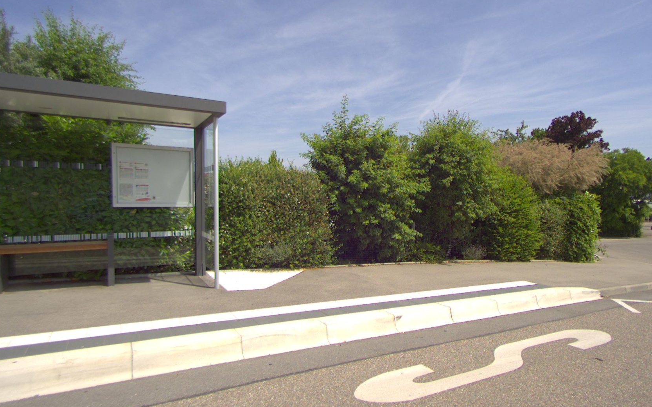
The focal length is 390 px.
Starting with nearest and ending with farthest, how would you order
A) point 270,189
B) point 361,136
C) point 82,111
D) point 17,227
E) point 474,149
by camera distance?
point 17,227 → point 82,111 → point 270,189 → point 361,136 → point 474,149

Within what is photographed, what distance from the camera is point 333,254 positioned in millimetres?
9201

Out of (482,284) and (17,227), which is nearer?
(17,227)

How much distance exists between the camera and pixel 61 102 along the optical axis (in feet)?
19.8

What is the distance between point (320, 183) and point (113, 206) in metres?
3.90

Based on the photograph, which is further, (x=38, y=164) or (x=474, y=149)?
(x=474, y=149)

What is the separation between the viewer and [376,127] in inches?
347

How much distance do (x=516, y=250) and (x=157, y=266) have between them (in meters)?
9.81

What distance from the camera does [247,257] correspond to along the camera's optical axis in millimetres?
7616

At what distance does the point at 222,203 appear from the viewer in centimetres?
734

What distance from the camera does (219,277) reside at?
644 cm

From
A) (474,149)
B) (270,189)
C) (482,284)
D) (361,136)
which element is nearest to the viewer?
(482,284)

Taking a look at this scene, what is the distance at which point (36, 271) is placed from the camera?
5.84 metres

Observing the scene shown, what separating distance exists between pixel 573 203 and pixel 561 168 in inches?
55.1

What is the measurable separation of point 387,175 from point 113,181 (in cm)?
528

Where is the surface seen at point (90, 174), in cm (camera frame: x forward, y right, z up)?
(602, -362, 42)

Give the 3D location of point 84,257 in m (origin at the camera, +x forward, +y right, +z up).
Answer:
(6.08, -3.77, -0.82)

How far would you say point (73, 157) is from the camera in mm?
6054

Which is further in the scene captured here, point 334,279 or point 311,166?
point 311,166

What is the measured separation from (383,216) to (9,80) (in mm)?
6467

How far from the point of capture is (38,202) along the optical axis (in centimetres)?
577

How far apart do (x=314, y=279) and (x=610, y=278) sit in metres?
6.82

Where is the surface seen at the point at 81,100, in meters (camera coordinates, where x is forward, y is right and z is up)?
(6.06, -3.75, 1.52)
